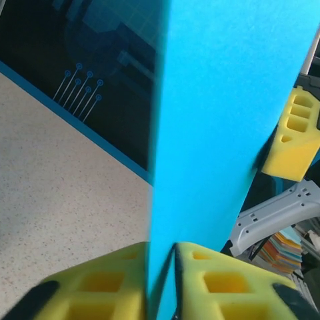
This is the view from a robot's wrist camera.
From where the picture was taken, pixel (x=263, y=222) is about 44 centimetres away.
The distance from the camera to pixel (x=64, y=33) is 71 centimetres.
The estimated distance from pixel (x=146, y=21) to pixel (x=87, y=119) is 33 centimetres.
Pixel (x=115, y=148) is at a depth of 81 centimetres.
From where the picture was taken, pixel (x=146, y=21) is about 67 centimetres away.
Comparing how far pixel (x=81, y=77) and pixel (x=4, y=151) are from the camera, the farther is pixel (x=81, y=77).
